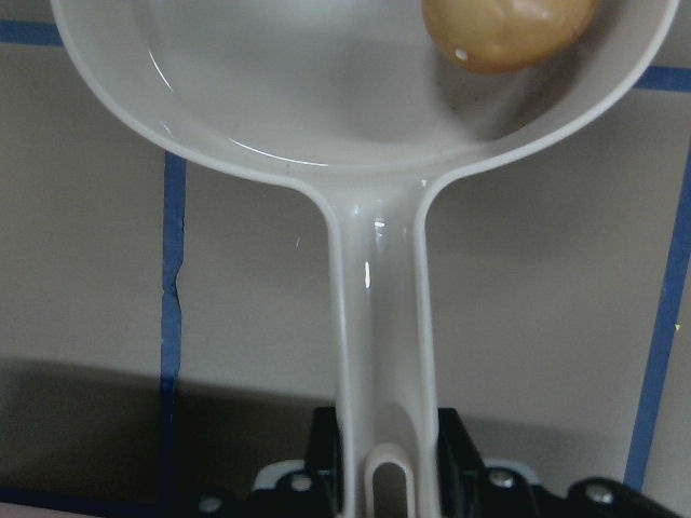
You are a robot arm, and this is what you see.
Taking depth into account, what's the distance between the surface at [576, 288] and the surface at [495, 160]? 11.5 cm.
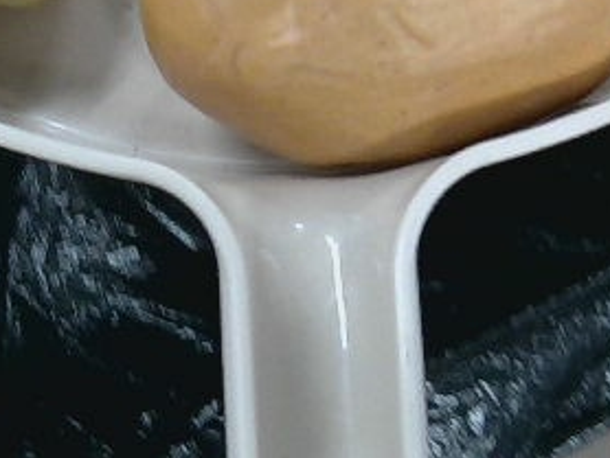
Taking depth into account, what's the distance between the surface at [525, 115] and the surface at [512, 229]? 11.3 cm.
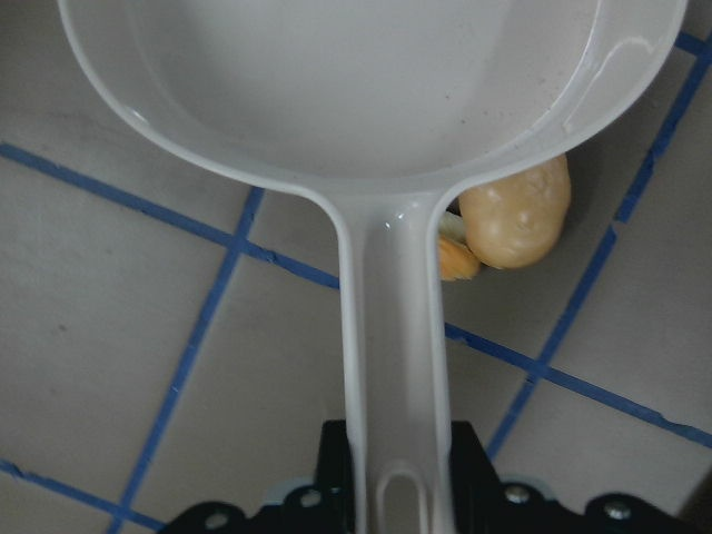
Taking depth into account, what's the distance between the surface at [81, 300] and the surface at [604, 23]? 38.1 cm.
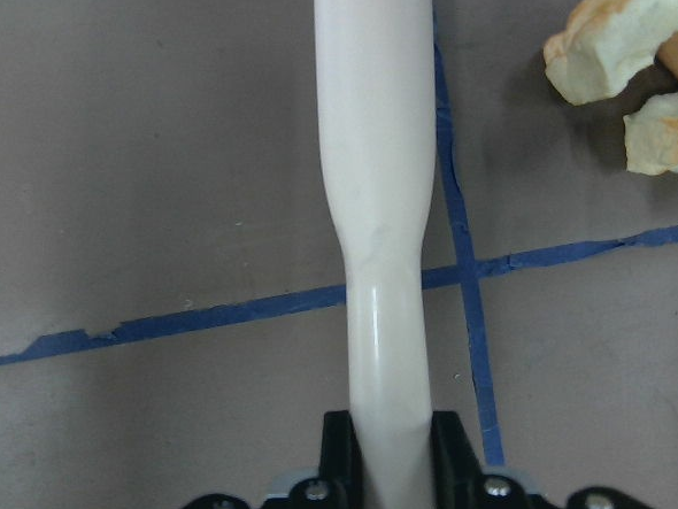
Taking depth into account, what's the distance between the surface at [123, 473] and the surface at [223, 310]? 8.9 cm.
